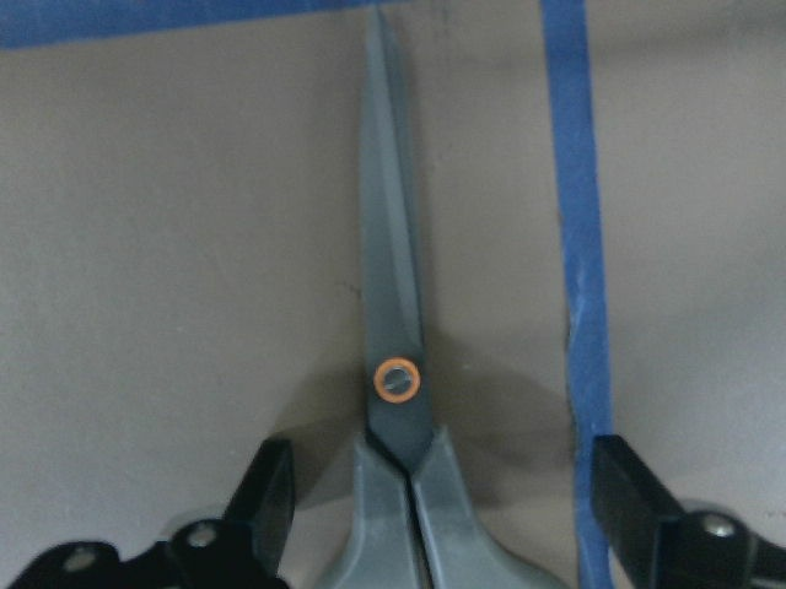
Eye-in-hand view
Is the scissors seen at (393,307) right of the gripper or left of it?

Hmm, left.

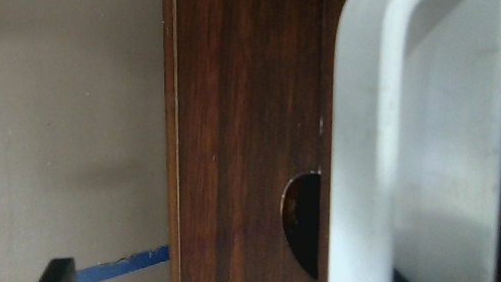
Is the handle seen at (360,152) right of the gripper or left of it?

Hmm, right.

